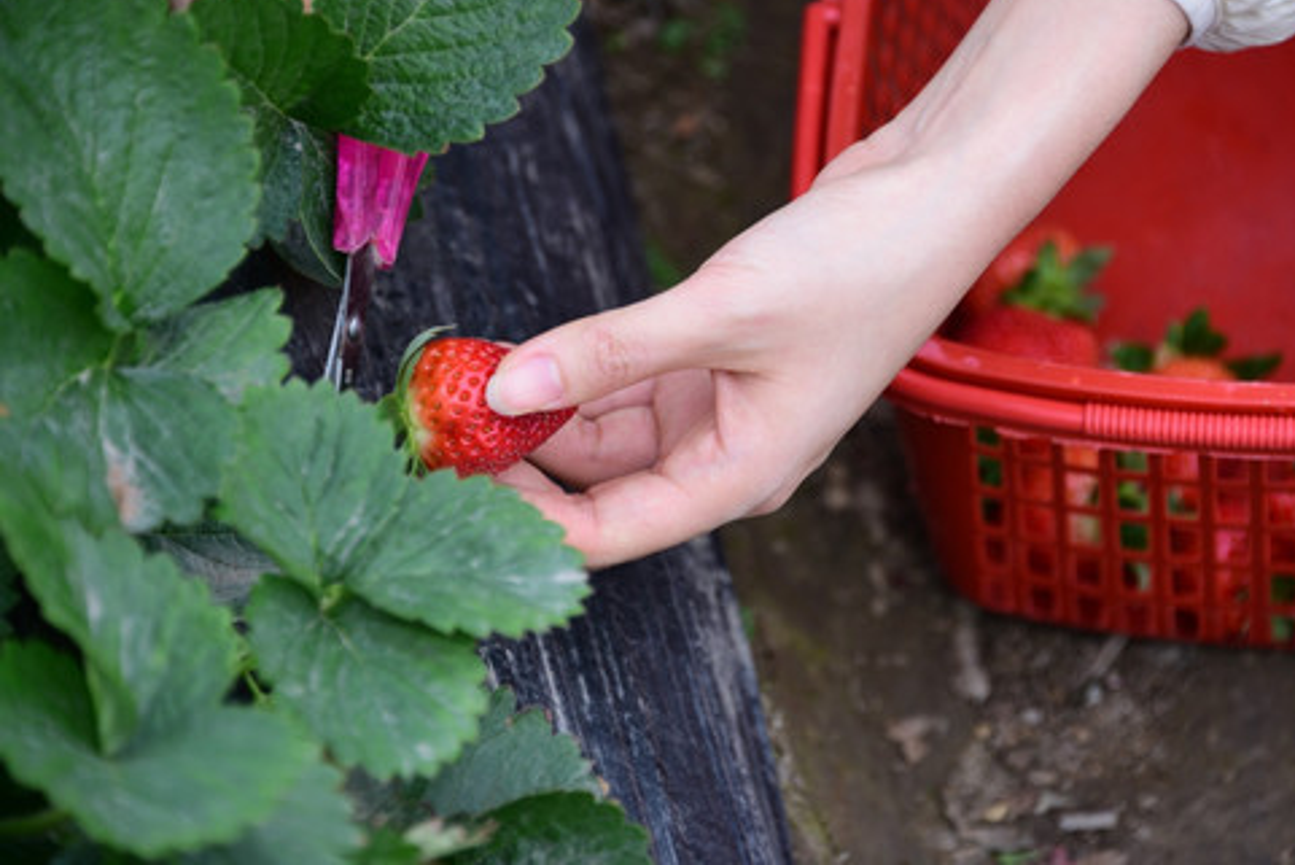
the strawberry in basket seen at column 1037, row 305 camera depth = 799 mm.
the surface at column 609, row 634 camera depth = 580 mm.
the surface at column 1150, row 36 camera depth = 563 mm.
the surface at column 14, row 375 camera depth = 442 mm.
